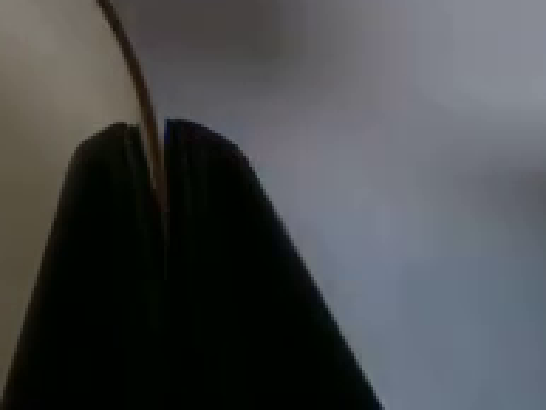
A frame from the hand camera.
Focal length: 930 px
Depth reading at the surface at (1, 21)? 15.5 cm
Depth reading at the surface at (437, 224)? 23.9 cm
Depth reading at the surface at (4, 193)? 15.5 cm
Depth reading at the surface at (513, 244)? 23.8 cm
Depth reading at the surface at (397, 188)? 24.1 cm
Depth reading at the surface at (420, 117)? 24.2 cm
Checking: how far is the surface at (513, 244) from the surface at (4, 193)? 13.2 cm
